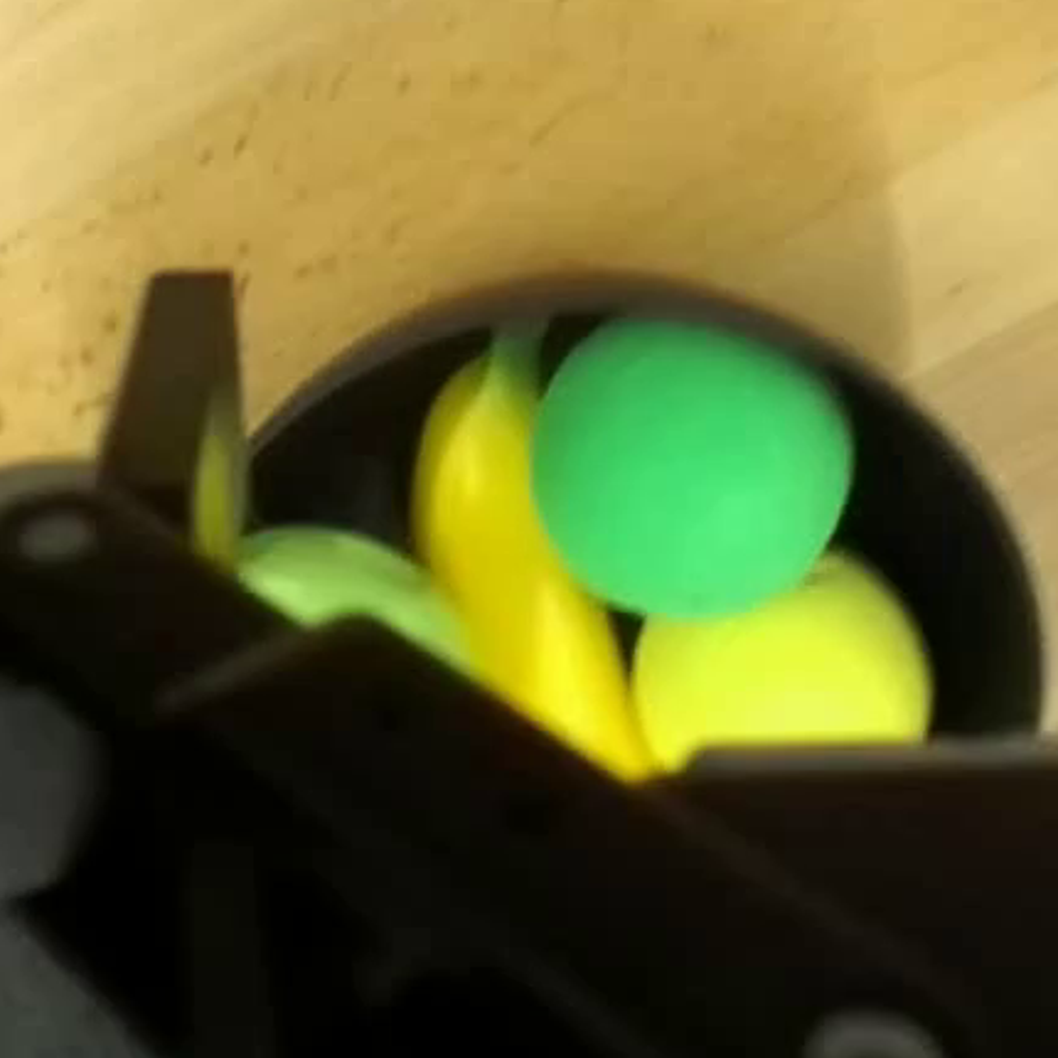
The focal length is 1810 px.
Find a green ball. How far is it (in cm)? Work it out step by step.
Pixel: (695, 434)
Endpoints: (535, 446), (846, 498)
Apparent span = √((846 - 535)² + (498 - 446)²) = 315 px
True span ≈ 5.6 cm
Depth = focal length · true span / apparent span = 1810 · 5.6 / 315 = 32.2 cm
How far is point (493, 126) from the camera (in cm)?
36.2
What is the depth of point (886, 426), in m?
0.320
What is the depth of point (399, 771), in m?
0.084
